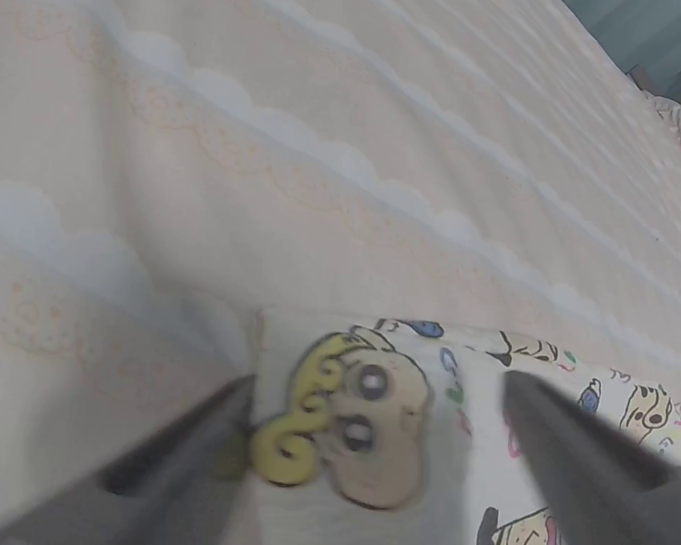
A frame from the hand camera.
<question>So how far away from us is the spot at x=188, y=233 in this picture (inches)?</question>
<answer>4.0</answer>
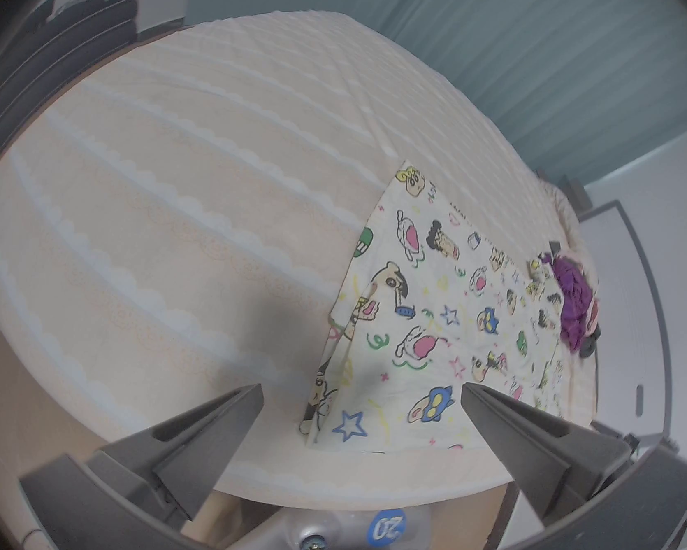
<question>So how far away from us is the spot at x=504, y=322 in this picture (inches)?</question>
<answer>10.8</answer>
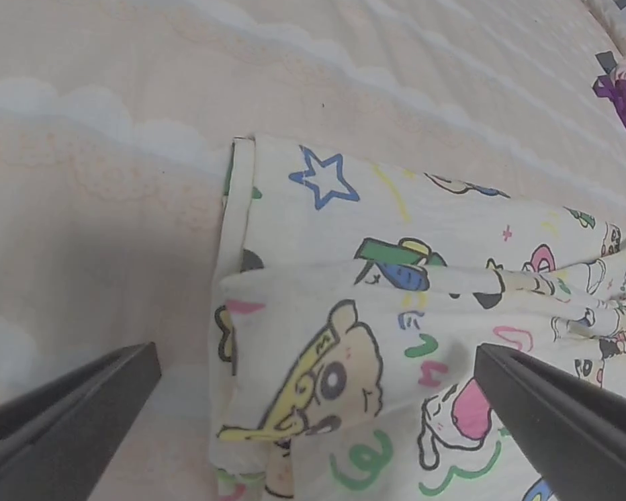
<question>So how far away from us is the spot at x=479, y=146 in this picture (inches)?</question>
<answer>7.3</answer>
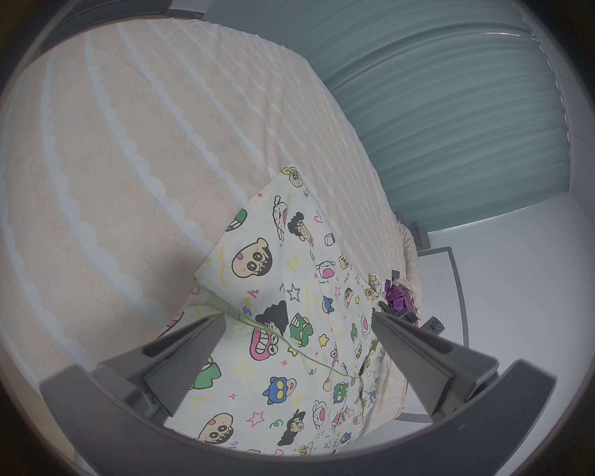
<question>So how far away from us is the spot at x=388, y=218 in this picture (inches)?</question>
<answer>37.8</answer>
